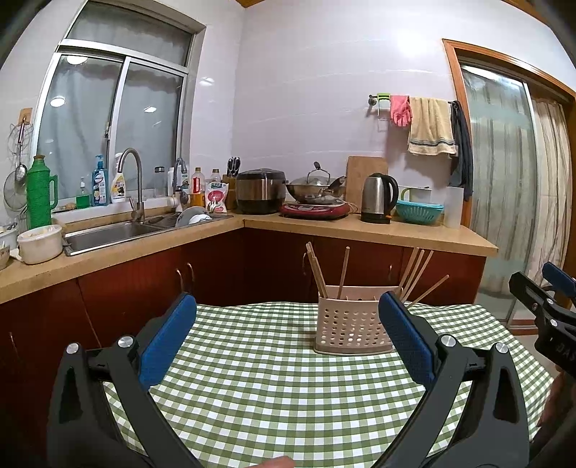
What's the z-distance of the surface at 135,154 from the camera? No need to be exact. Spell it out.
Eighty-five centimetres.

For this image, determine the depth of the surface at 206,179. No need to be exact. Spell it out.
One hundred thirty centimetres.

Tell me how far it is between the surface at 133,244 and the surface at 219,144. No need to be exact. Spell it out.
One hundred twenty-five centimetres.

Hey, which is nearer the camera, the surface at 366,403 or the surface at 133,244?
The surface at 366,403.

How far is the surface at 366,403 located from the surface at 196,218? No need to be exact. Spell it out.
Ninety-eight centimetres.

